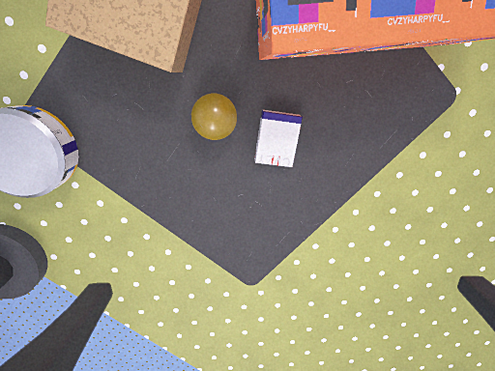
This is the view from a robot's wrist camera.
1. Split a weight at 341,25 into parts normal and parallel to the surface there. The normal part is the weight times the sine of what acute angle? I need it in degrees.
90
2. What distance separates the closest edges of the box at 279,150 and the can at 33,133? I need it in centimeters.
18.0
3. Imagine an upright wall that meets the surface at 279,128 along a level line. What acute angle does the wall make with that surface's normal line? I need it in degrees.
0
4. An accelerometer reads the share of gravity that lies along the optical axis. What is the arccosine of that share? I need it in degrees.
21
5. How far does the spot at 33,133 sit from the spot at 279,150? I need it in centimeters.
22.6
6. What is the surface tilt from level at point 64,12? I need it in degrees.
0
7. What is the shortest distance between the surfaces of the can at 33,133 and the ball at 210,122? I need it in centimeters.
12.2
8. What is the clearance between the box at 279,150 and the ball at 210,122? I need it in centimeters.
2.5
